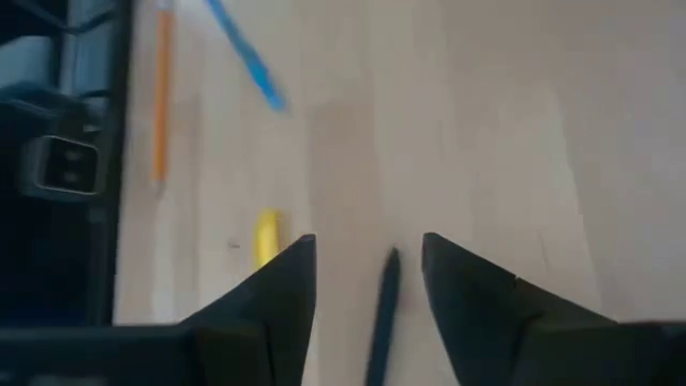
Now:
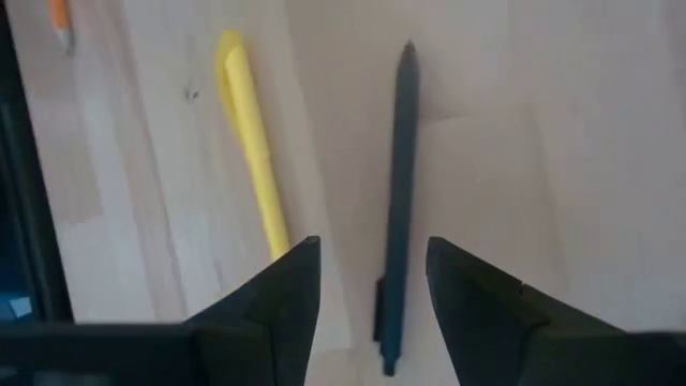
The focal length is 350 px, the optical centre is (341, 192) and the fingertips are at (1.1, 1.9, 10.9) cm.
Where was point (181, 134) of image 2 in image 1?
[220, 273]
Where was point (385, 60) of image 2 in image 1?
[377, 248]
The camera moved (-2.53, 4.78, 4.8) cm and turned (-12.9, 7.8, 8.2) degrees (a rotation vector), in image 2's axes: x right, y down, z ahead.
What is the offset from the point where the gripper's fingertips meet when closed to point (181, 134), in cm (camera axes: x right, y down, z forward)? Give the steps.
In image 1: (220, 273)
Lens distortion: small
With the camera's turn undone = (220, 273) rotated by (12.9, -7.8, -8.2) degrees = (176, 215)
Parallax in y = 215 − 134 = 81 px
Pixels from centre = 215 − 192 = 23 px
Depth = (focal length × move down − pixels from centre × move ahead) / parallax = (350 × 4.78 − 23 × 4.8) / 81 = (1673 − 110.4) / 81 = 1562.6 / 81 = 19.3 cm
Right of the camera = (x − centre x) × depth / focal length = (181 − 341) × 19.3 / 350 = -8.8 cm
Down from the camera = (y − centre y) × depth / focal length = (134 − 192) × 19.3 / 350 = -3.2 cm
From the fingertips = (right, down, depth) − fingertips = (-8.8, -3.2, 19.3) − (1.1, 1.9, 10.9) = (-9.9, -5.1, 8.4) cm
Would the fingertips close on that exact spot? no
